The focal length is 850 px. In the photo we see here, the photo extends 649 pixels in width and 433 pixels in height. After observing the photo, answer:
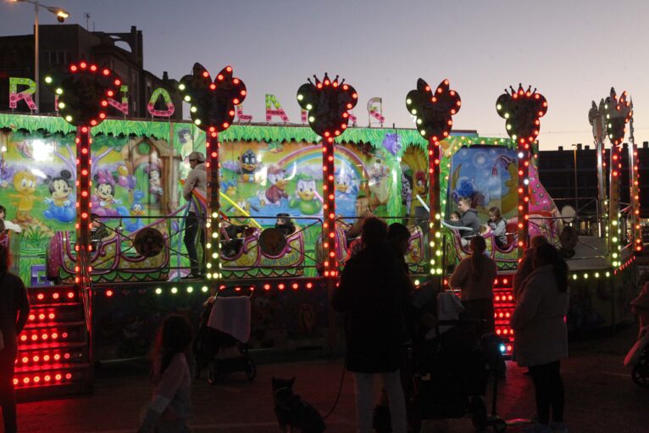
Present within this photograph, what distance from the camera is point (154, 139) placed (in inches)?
770

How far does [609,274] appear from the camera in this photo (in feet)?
53.5

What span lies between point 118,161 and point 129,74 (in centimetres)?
3349

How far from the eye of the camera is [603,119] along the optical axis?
17953 mm

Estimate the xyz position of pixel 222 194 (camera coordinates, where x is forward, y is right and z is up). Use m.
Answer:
(20.16, -2.42, 0.52)

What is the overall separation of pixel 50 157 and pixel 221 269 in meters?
6.72

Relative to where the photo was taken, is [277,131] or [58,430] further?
[277,131]

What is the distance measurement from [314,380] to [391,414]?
466 centimetres

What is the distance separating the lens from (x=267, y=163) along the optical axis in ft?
67.3

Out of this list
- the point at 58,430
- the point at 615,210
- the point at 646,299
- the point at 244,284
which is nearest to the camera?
the point at 58,430

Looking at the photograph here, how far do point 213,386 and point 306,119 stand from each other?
11.2m

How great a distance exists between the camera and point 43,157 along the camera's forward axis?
61.2 feet

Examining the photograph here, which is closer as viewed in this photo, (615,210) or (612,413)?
(612,413)

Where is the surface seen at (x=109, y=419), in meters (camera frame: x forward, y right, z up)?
(8.70, -2.19, -2.08)

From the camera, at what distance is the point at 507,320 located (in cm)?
1355

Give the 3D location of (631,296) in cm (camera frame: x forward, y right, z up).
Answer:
(1866, 673, -176)

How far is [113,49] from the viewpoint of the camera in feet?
161

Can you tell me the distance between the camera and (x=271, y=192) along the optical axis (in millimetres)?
20594

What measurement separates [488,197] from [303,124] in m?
5.34

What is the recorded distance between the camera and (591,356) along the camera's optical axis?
13.0 metres

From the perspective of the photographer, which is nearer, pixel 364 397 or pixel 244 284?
pixel 364 397

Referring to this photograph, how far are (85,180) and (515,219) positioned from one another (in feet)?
40.1

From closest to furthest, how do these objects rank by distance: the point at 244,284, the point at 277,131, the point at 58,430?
the point at 58,430
the point at 244,284
the point at 277,131
